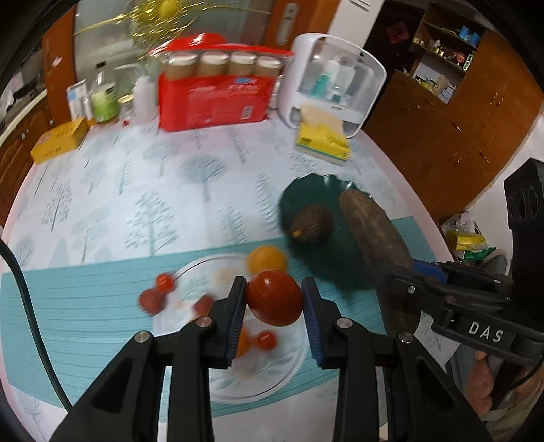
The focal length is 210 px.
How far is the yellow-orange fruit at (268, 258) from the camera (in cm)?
26.0
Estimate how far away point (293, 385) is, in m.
0.21
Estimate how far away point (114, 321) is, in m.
0.20
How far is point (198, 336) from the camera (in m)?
0.07
